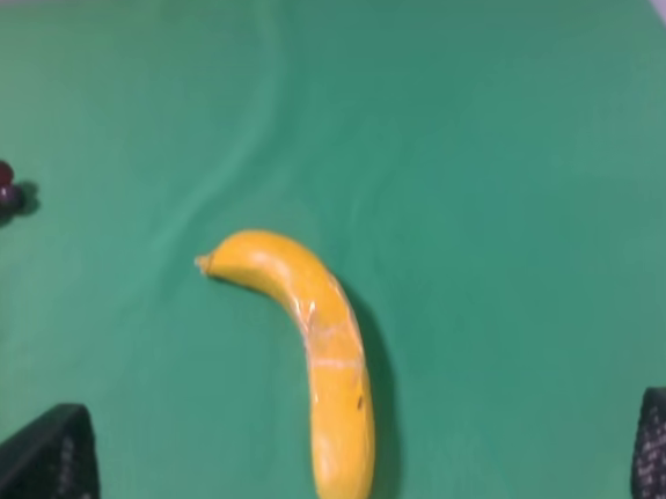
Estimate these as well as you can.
Is the banana more than 0.5 meters from where the picture was taken? Return a boolean. false
The spot at pixel (123, 97) or the spot at pixel (329, 482), farther from camera? spot at pixel (123, 97)
